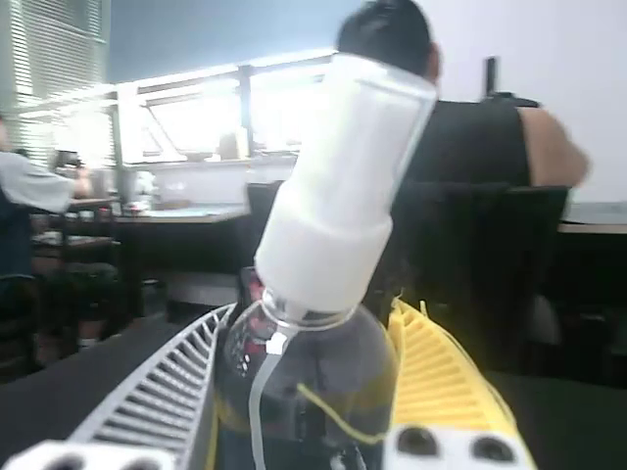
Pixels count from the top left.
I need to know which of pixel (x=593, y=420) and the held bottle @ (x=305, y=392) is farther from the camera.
Pixel (x=593, y=420) is more distant.
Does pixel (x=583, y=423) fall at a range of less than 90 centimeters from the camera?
yes
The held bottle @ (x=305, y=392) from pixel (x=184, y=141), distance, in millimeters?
About 3032 millimeters apart.
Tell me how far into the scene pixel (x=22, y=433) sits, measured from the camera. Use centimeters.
Close to 38.7 centimeters.
